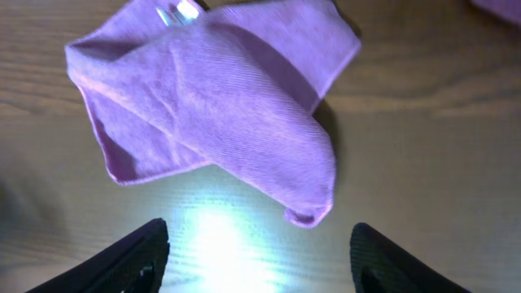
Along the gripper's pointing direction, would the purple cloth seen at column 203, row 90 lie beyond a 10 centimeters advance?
Yes
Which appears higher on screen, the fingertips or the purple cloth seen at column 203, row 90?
The purple cloth seen at column 203, row 90
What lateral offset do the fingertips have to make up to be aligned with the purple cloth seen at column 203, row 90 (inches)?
Left 1.9 inches
